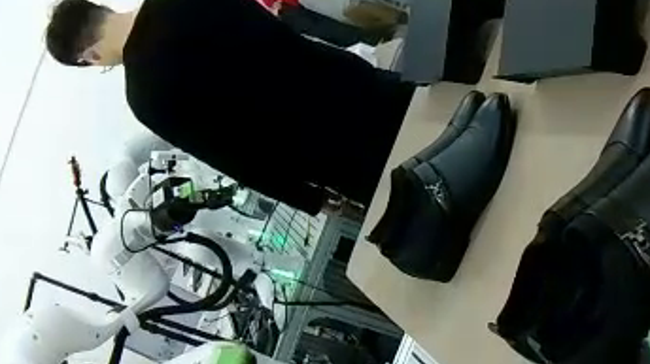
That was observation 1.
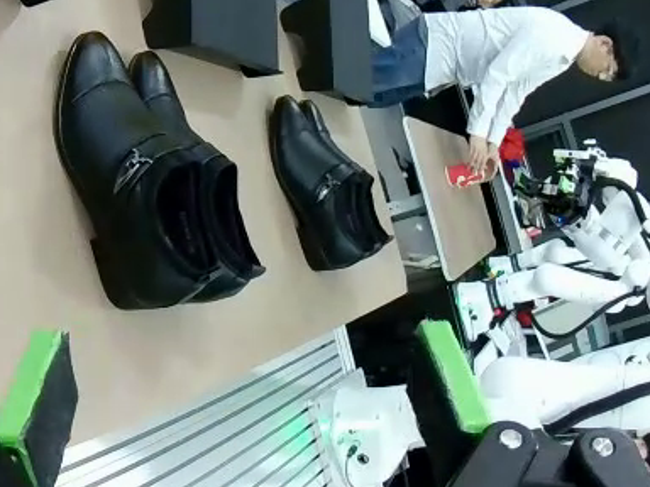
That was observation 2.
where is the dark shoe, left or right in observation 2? Left
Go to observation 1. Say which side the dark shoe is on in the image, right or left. Right
